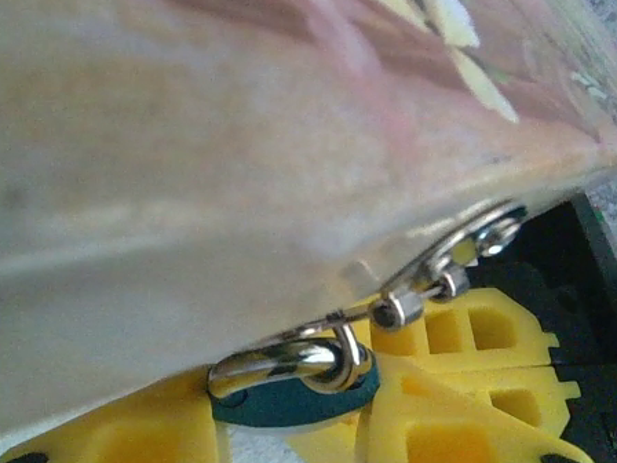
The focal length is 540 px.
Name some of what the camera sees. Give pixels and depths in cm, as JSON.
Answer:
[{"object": "padlock", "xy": [295, 398], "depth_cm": 7.4}, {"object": "silver shackle", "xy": [278, 363], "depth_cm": 6.4}]

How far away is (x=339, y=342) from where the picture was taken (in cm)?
6.7

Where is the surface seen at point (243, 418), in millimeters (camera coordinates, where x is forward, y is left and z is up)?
(73, 9, -25)

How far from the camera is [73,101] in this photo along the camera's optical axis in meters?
0.04

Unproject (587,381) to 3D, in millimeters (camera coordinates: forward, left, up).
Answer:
(120, -59, -31)

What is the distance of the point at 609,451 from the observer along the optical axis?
0.11 meters

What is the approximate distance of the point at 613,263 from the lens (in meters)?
0.14

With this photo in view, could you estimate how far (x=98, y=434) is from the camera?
0.07m

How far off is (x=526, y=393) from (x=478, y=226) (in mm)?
57

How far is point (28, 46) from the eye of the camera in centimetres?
4.2

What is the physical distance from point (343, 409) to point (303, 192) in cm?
3.9

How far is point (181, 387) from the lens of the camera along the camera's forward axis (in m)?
0.08

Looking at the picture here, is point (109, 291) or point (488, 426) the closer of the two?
point (109, 291)

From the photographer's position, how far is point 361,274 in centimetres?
6.4

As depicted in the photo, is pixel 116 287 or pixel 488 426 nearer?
pixel 116 287

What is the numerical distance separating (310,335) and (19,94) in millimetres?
44

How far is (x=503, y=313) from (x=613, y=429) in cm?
3.0
